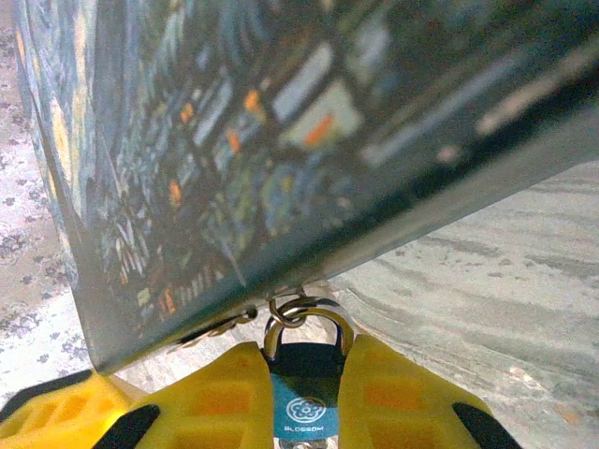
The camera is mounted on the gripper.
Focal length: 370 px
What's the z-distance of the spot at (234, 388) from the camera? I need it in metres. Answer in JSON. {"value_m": 0.072}
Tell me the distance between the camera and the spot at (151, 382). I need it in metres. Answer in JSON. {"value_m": 0.378}
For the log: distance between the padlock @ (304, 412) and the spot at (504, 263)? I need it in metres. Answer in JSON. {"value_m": 0.061}
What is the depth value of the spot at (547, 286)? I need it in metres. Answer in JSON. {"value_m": 0.081}
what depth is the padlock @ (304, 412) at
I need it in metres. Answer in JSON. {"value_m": 0.091}
